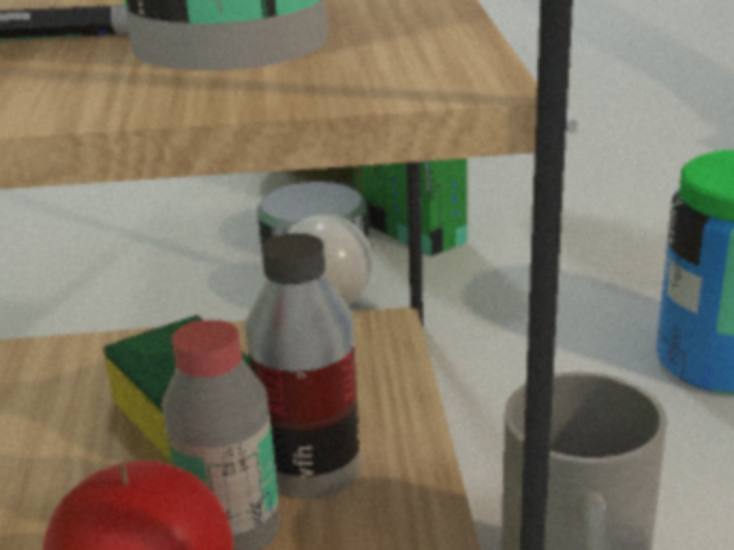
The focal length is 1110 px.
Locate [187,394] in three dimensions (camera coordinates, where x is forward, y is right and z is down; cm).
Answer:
(50.1, -8.1, 5.4)

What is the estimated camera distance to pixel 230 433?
502mm

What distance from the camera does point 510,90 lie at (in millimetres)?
334

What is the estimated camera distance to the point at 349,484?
0.579 metres

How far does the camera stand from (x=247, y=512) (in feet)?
1.720

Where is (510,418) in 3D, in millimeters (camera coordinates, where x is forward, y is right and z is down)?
(472, 62, 62)

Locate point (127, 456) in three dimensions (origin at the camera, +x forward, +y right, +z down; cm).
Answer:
(61.3, -13.3, 10.1)

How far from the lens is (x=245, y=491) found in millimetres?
519

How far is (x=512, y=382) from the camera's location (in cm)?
69.1

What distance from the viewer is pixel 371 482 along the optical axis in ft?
1.910

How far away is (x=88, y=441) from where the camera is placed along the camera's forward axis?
62.8 cm

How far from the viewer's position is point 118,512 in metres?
0.454
